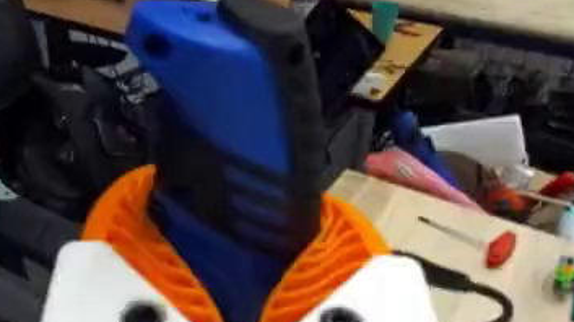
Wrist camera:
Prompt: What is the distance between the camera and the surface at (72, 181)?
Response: ~151 cm.

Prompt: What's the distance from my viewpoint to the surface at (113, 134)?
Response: ~157 cm.

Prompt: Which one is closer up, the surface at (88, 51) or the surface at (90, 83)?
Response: The surface at (90, 83).

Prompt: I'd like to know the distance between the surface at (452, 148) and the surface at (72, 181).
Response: ~95 cm.

